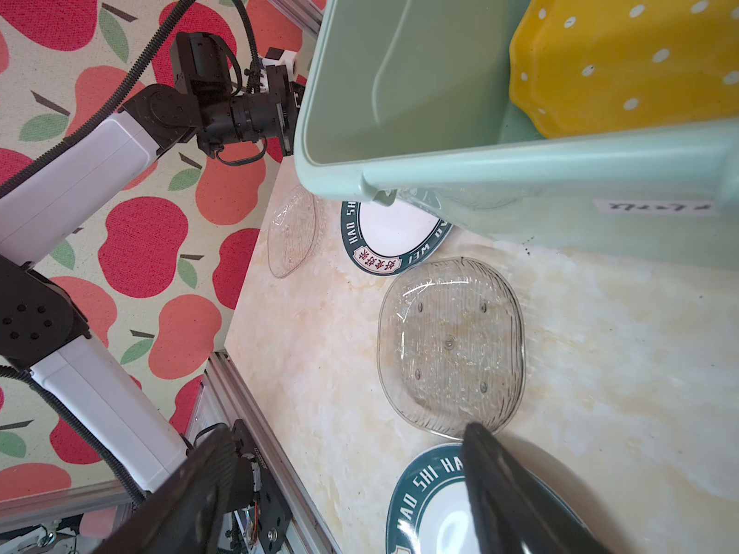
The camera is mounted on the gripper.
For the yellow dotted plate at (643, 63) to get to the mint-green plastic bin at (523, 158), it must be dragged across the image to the left.
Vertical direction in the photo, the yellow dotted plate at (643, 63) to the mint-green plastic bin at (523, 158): down.
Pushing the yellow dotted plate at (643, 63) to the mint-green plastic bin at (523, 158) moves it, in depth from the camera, closer
